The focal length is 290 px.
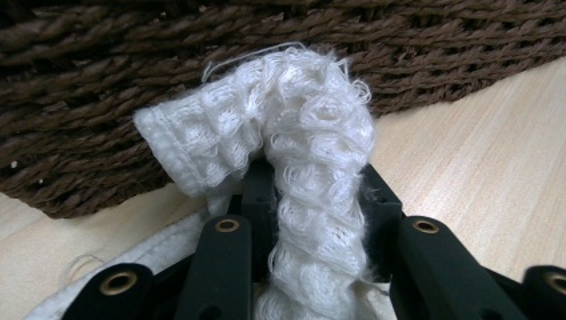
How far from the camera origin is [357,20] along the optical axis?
0.084m

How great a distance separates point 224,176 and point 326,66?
40 mm

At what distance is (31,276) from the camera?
0.339ft

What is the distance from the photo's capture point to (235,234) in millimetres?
67

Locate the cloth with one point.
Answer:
(314, 134)

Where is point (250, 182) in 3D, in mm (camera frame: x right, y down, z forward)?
(-9, 6, 80)

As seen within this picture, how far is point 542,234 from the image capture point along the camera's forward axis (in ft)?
0.420

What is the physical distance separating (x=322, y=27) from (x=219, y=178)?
0.051 m

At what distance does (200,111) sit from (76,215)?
0.077 meters

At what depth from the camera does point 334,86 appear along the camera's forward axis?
0.074 metres

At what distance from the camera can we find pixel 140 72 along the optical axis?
2.77 inches

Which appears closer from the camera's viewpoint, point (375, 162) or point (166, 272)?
point (166, 272)

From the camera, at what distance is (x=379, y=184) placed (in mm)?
81

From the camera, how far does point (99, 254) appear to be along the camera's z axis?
10.9 cm

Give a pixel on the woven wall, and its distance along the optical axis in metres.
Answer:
(200, 40), 0.069 metres

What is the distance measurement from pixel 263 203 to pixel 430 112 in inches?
4.75

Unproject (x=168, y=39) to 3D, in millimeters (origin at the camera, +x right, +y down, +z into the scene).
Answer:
(-26, -28, 66)

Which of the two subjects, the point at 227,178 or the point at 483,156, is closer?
the point at 227,178

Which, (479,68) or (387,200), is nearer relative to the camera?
(387,200)
